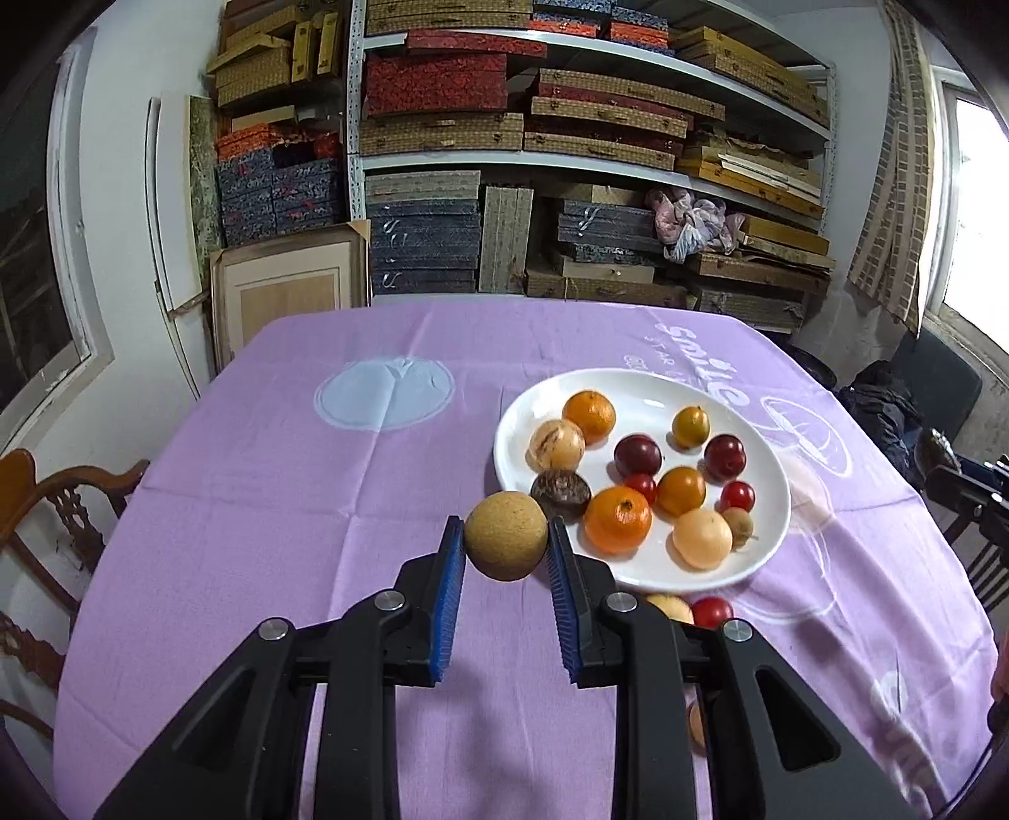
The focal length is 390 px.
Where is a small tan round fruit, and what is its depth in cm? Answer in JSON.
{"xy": [506, 528], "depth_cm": 11.2}
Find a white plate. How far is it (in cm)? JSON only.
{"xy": [646, 400], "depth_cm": 38.8}
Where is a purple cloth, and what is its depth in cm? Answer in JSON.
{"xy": [268, 511], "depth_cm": 27.4}
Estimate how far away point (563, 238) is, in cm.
121.4
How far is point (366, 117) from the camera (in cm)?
87.8
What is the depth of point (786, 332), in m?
1.34
